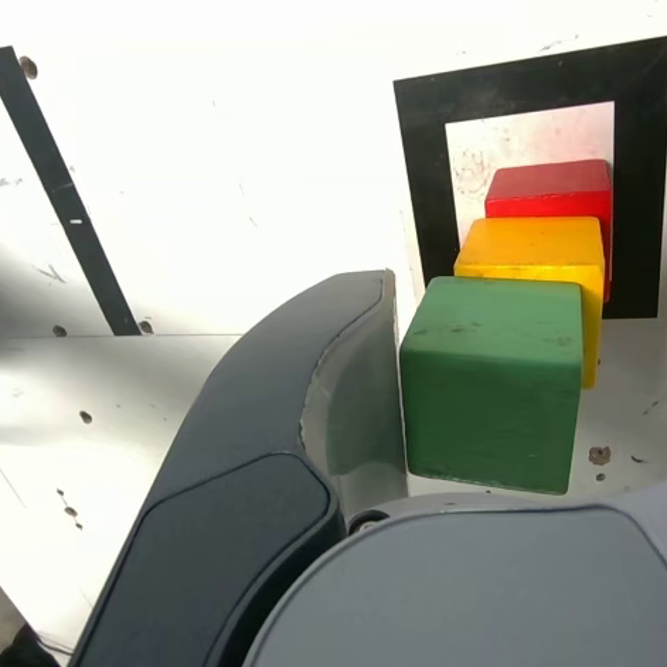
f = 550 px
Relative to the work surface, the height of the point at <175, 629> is 0.197 metres.
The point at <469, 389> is 0.125 metres above the work surface.
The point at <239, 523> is 0.184 metres above the work surface.
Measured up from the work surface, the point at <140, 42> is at 0.000 metres.
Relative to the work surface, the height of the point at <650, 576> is 0.185 metres.
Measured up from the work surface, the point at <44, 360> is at 0.000 metres.
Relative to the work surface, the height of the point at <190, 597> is 0.193 metres.
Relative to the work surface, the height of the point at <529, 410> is 0.125 metres.
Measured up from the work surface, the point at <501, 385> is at 0.124 metres.
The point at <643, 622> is 0.189 metres above the work surface.
